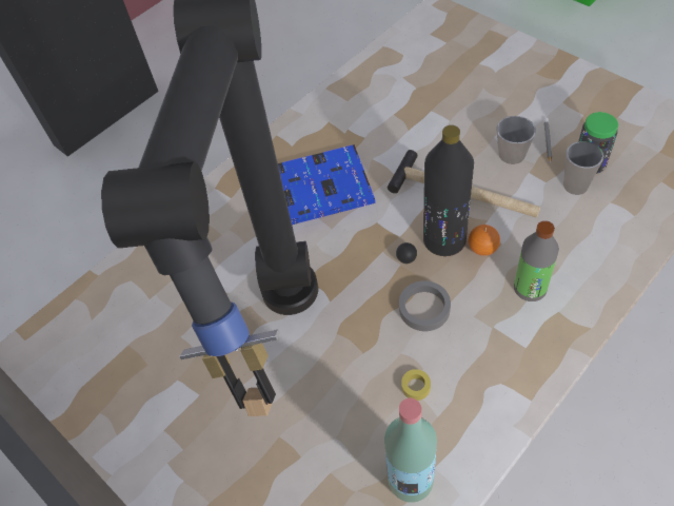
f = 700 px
What's the depth of the ball at (407,253) in this frame? Roughly is fine. about 1.4 m
Using depth, how far is the ball at (407,253) from the hammer at (476,194)? Roughly is fine. about 0.2 m
What's the camera's distance to the hammer at (476,194)? Roughly is fine. about 1.5 m
How far into the scene is point (402,315), counting from the camera? Roughly is fine. about 1.3 m
If I'm looking through this camera, how far away is point (300,251)? Roughly is fine. about 1.3 m
What's the camera depth reading for the book at (324,185)? Roughly is fine. about 1.5 m
Depth of point (508,256) from the viewer? Roughly is fine. about 1.4 m
